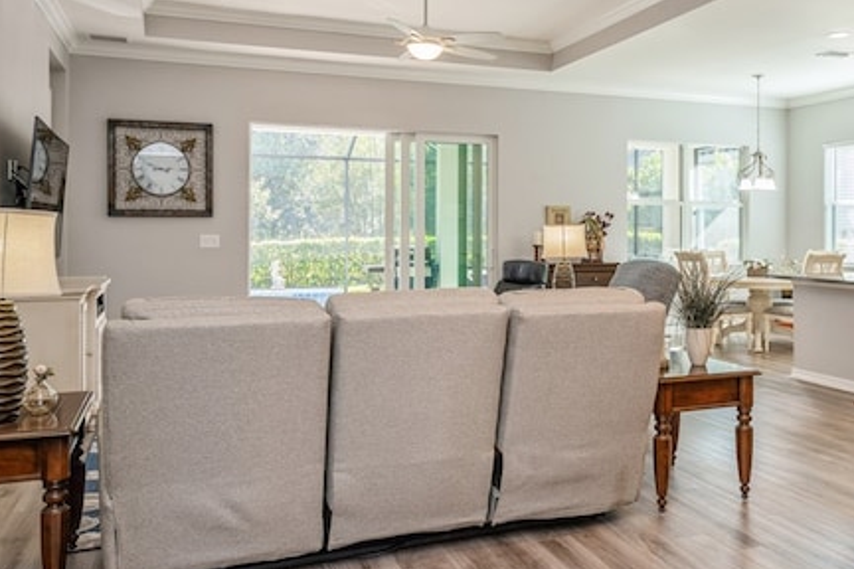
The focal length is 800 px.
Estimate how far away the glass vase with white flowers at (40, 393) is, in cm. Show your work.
Edge pixels: (40, 364), (40, 416)
Real span: about 16.6 cm
Span in pixels = 416 - 364 = 52 px
Depth = focal length * real span / span in pixels = 800 * 16.6 / 52 = 255.4 cm
